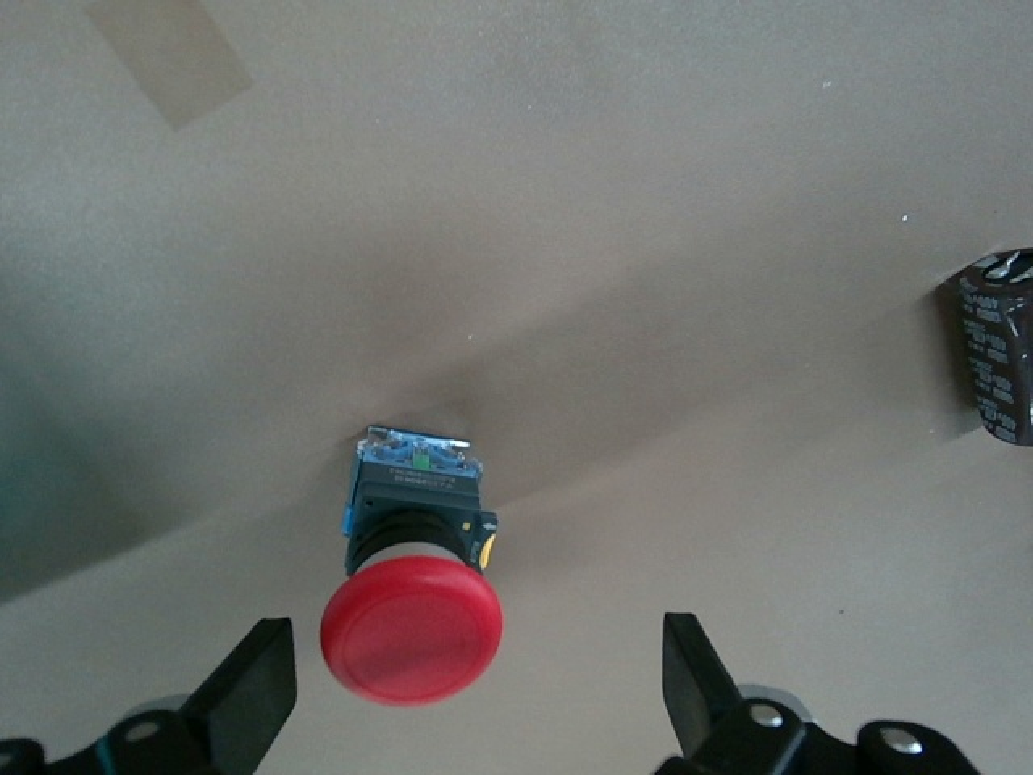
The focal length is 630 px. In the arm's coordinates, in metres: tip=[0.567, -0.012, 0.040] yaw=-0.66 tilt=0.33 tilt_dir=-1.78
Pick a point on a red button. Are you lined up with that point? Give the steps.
Red button: at (412, 620)
Where the gripper would land: (467, 524)
Gap right in the picture ~ -0.016 m
Gap up in the picture ~ 0.028 m (as if seen from straight overhead; perspective puts the point's pixel below the landing spot)
Picture right, in the arm's axes = (cos(yaw), sin(yaw)) = (cos(-0.66), sin(-0.66)) = (0.790, -0.613)
Picture up, in the arm's axes = (-sin(yaw), cos(yaw)) = (0.613, 0.790)
Move = gap right * picture right + gap up * picture up = -0.016 * (0.790, -0.613) + 0.028 * (0.613, 0.790) = (0.005, 0.032) m
New position = tip + move = (0.567, -0.012) + (0.005, 0.032) = (0.572, 0.020) m
Length of the move = sqrt(0.005**2 + 0.032**2) = 0.032 m
Lined up (within 0.02 m)? 0.032 >= 0.02, so no
